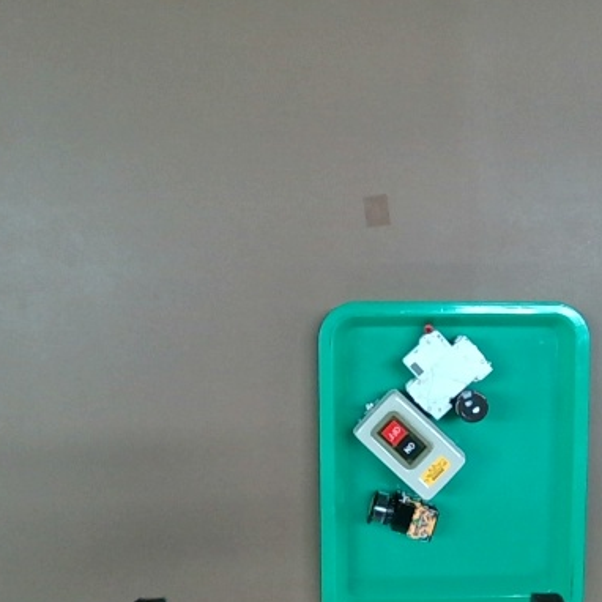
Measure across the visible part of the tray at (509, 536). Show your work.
Actual size ≈ 26.1 cm
Edge pixels: (320, 468), (585, 468)
Size in the image = 585 − 320 = 265 px
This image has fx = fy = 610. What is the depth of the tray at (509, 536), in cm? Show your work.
Depth = focal length × actual size / size in the image = 610 × 26.1 / 265 = 60.1 cm
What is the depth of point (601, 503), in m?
0.64
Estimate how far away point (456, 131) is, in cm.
60.0
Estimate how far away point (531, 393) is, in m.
0.62
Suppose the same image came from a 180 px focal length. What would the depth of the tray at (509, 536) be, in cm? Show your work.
Depth = focal length × actual size / size in the image = 180 × 26.1 / 265 = 17.7 cm
